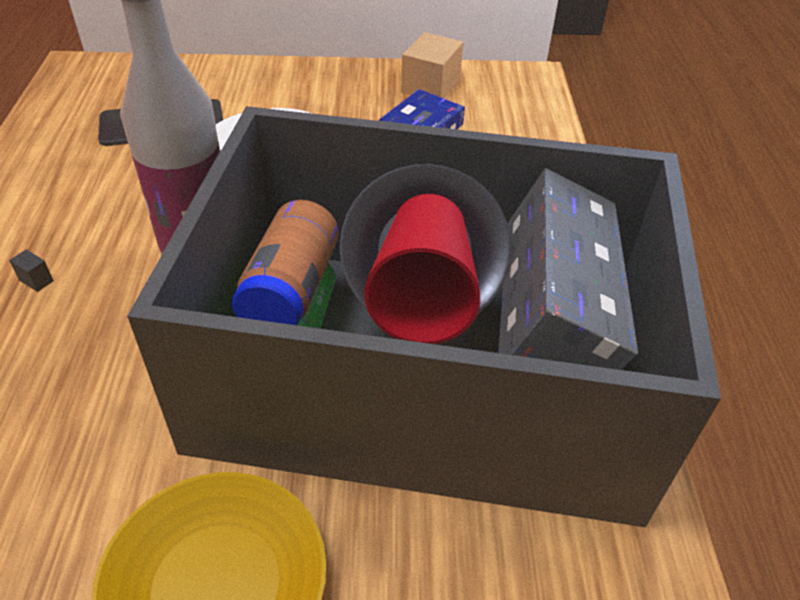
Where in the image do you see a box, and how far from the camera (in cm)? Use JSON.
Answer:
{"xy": [566, 279], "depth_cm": 51.1}

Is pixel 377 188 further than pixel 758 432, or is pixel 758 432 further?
pixel 758 432

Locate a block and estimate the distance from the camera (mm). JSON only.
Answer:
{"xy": [31, 270], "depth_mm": 706}

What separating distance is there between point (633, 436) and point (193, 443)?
0.337 m

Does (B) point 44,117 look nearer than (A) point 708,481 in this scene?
Yes

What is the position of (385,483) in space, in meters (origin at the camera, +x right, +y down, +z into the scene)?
(-0.012, 0.147, 0.582)

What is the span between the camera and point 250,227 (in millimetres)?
678

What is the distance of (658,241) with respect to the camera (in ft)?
1.962

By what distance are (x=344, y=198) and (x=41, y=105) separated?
51.4 cm

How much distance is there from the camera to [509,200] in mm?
671

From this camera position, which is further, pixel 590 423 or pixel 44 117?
pixel 44 117

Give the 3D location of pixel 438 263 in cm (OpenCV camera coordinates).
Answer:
(3.1, -3.0, 59.6)

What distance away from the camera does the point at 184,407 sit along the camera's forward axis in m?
0.548

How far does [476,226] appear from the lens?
0.610 m

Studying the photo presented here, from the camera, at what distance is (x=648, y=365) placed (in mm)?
578

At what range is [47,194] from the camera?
2.722 ft

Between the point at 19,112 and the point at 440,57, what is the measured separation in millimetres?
551

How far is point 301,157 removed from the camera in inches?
26.50

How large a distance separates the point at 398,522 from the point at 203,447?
0.549 ft
